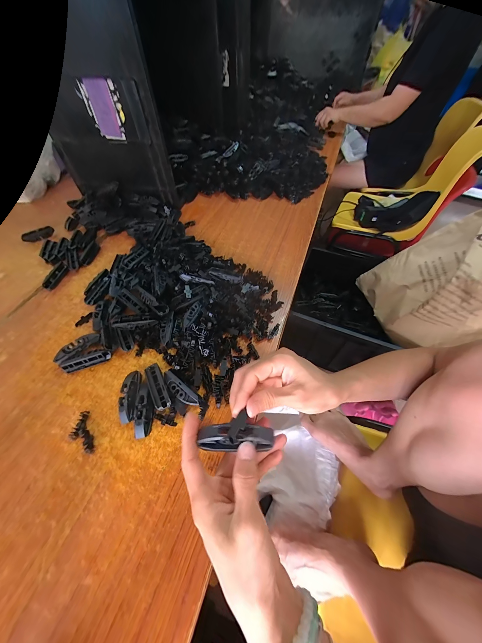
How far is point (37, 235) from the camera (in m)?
0.54
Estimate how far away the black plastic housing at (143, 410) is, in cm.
29.8
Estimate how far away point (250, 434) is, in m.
0.19
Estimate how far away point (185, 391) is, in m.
0.30
